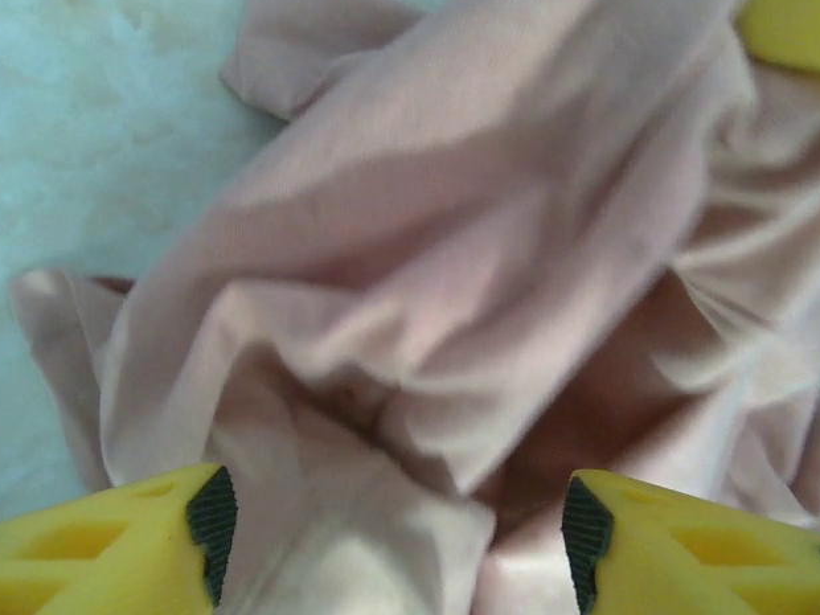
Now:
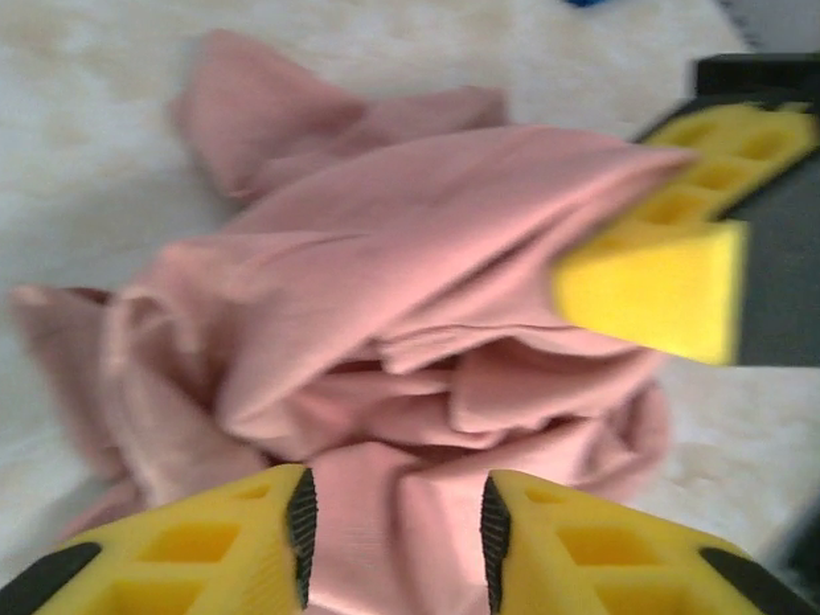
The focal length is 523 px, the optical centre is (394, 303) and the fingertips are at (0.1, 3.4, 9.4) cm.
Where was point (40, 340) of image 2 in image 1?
[50, 338]
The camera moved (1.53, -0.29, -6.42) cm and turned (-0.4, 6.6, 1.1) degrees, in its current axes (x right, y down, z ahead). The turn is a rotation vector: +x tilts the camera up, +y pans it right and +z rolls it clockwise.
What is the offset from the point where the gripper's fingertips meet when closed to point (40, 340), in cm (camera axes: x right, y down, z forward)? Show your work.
Match in image 1: (50, 338)
Lens distortion: small
With the camera's turn undone = (50, 338) rotated by (0.4, -6.6, -1.1) degrees = (-43, 345)
Parallax in x = -43 - 40 = -83 px
Pixels from centre = -43 - 394 = -437 px
Depth = (focal length × move right - pixels from centre × move ahead) / parallax = (523 × 1.53 - (-437) × (-6.42)) / (-83) = (800.19 - 2805.54) / (-83) = -2005.35 / (-83) = 24.2 cm
Right of the camera ≈ -16.6 cm
Down from the camera ≈ 1.8 cm
Offset = (right, down, depth) - fingertips = (-16.6, 1.8, 24.2) - (0.1, 3.4, 9.4) = (-16.7, -1.6, 14.8) cm
Between the fingers? no
